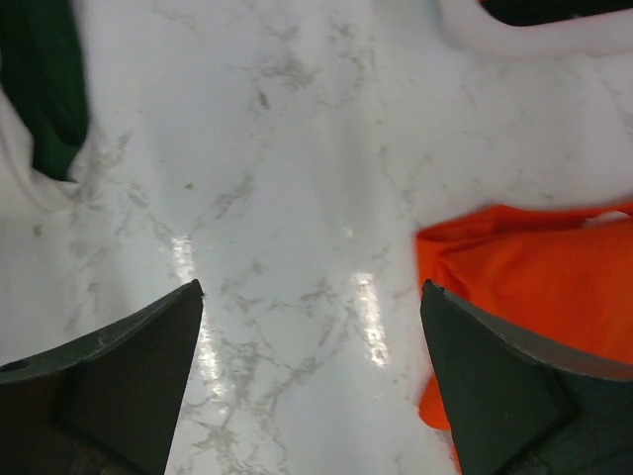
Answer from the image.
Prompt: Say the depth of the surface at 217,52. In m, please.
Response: 0.267 m

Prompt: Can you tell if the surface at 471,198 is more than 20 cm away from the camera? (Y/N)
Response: Y

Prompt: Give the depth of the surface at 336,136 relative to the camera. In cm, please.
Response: 27.3 cm

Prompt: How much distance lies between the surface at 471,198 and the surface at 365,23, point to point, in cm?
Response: 14.3 cm

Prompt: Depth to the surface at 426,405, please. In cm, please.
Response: 28.4 cm

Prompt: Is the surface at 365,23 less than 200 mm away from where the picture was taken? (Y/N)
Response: N

